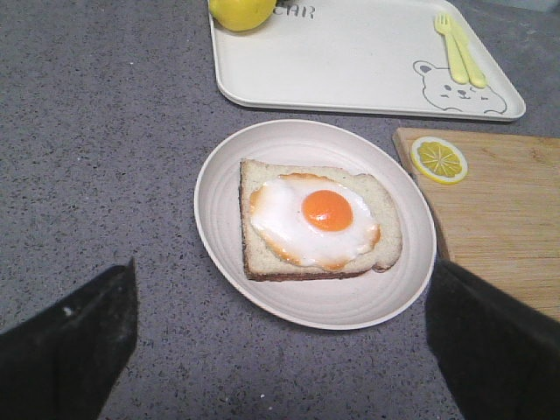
Depth check: is the round plate at (219, 175) in front of the tray at (351, 61) from the camera's point of view?
[A] Yes
[B] No
A
Which is the closer of the two, the surface at (65, 100) or the sandwich at (318, 220)?
[A] the surface at (65, 100)
[B] the sandwich at (318, 220)
B
Let me know the depth of the surface at (421, 302).
[A] 16 cm
[B] 154 cm
[C] 34 cm
[D] 73 cm
C
Which has the lower depth value, the surface at (473, 31) or the surface at (133, 80)?
[A] the surface at (133, 80)
[B] the surface at (473, 31)
A
Please tell me the depth of the surface at (391, 323) as seen from the camera.
[A] 33 cm
[B] 53 cm
A
the surface at (345, 321) further from lens than the surface at (289, 71)
[A] No
[B] Yes
A
The round plate at (219, 175) and the sandwich at (318, 220): distance?
[A] 3 cm
[B] 5 cm
[C] 9 cm
C
